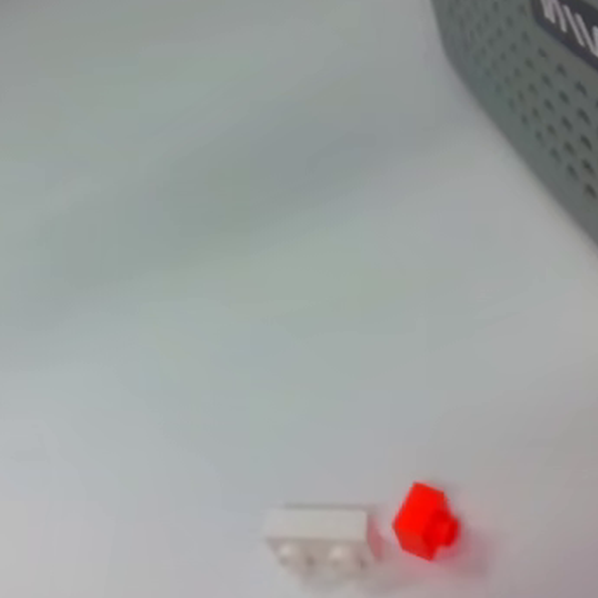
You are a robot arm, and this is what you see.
To switch this shot from landscape to portrait, suppose you rotate it a quarter turn to the left, counterclockwise. Would the small red block near (425, 527) then sit below or above the white block near (321, 541)? Answer: Above.
If a robot told to pick up whichever of the small red block near (425, 527) or the white block near (321, 541) is on the right grabbed the wrong one, which did it grab? Answer: The white block.
